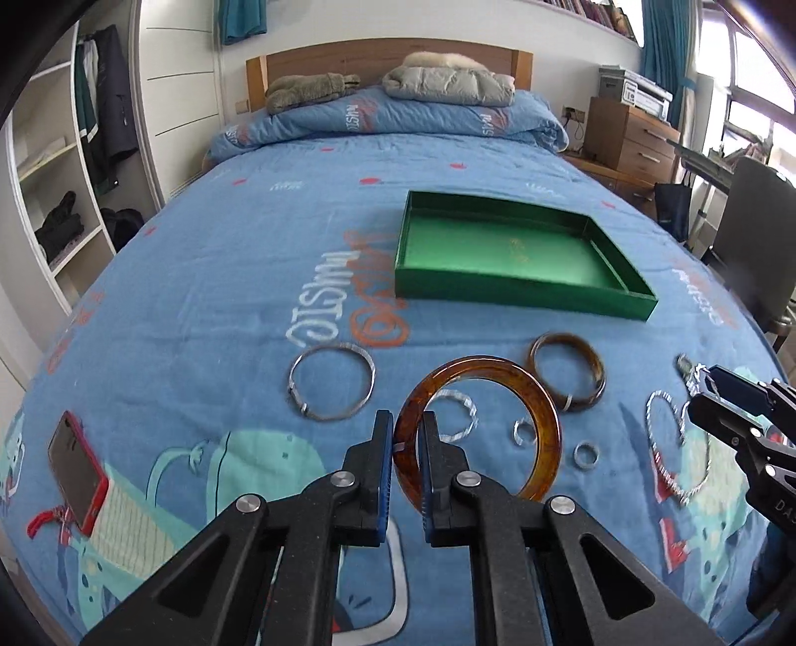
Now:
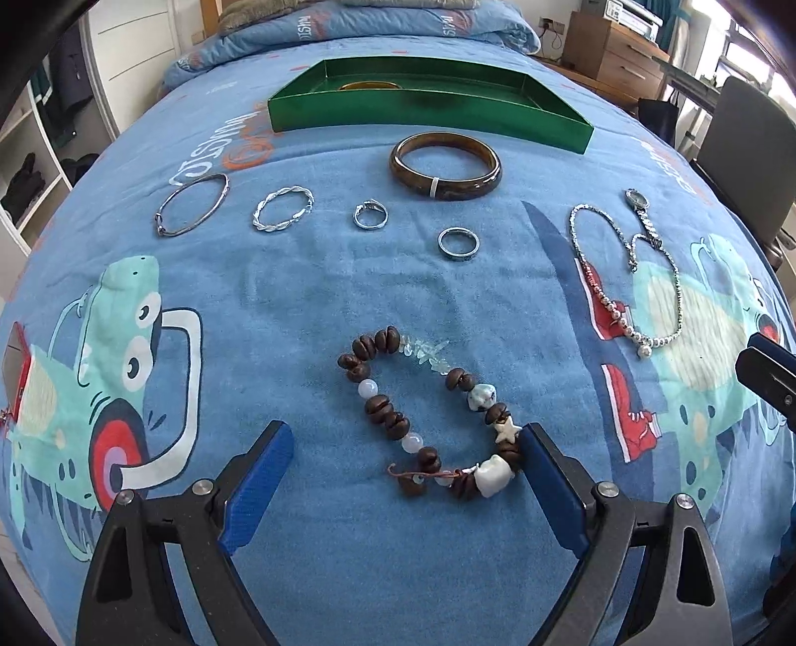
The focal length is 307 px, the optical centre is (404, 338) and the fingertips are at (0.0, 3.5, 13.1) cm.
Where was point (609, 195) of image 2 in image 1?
[666, 368]
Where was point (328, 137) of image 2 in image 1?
[458, 323]
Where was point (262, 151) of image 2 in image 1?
[396, 329]
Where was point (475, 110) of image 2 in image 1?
[571, 294]
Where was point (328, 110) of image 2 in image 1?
[450, 287]
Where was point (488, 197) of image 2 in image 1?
[599, 404]
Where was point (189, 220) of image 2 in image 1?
[337, 405]
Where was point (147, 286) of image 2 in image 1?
[309, 477]
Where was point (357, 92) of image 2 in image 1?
[478, 275]
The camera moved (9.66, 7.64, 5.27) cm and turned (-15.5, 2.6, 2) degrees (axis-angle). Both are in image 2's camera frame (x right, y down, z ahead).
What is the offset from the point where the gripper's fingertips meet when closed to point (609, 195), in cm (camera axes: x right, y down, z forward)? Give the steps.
In image 1: (666, 368)
Lens distortion: too large to triangulate
Estimated depth ≈ 19.1 cm
Right of the camera ≈ 16.9 cm
Down from the camera ≈ -11.9 cm
From the fingertips = (right, down, depth) - fingertips = (16.9, -11.9, 19.1) - (0.0, 3.5, 13.1) = (16.9, -15.4, 6.0) cm
Is that point where the fingertips would close? no
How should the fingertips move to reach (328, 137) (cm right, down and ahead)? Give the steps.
In image 1: (458, 323)
Lens distortion: too large to triangulate
Estimated depth ≈ 20.6 cm
Right of the camera ≈ -6.2 cm
Down from the camera ≈ -16.4 cm
From the fingertips = (right, down, depth) - fingertips = (-6.2, -16.4, 20.6) - (0.0, 3.5, 13.1) = (-6.2, -19.9, 7.5) cm
Is that point where the fingertips would close? no
